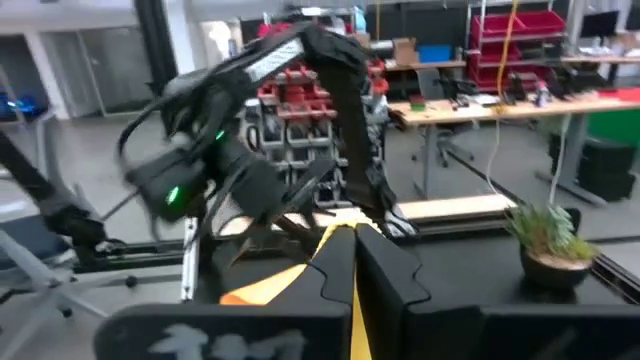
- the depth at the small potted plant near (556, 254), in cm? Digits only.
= 50.8
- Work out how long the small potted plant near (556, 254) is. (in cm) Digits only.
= 13.1
